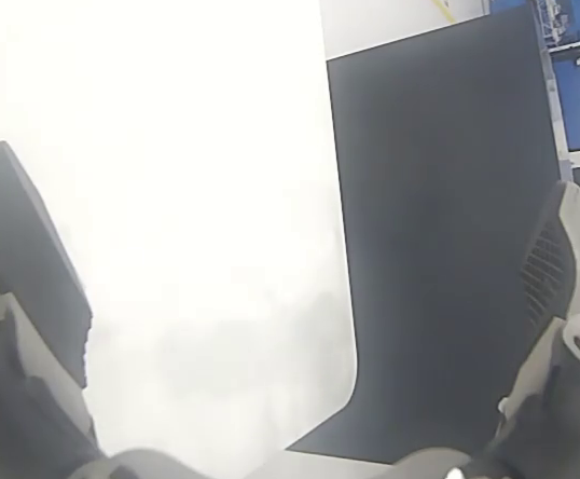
From where the camera is, is the spot at pixel (556,9) the more distant one compared to the dark mat at pixel (436,199)?
Yes.
What distance is there between the dark mat at pixel (436,199) and the spot at pixel (433,320)? No need to be exact. Say it as you would aloud.
One hundred ninety-seven millimetres.
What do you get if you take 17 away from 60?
43
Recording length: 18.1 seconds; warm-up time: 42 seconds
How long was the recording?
18.1 seconds
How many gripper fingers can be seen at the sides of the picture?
Two
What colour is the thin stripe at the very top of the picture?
Yellow
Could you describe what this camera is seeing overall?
A large, bright white surface fills much of the view, with a big dark surface beside it on the right. Parts of a gripper show along the left and right edges, and some blue items are visible in the top right corner.
What's the distance to the spot at pixel (88,281) from the camera position? No need to be exact. Say it as you would aloud.
Three hundred forty-four millimetres.
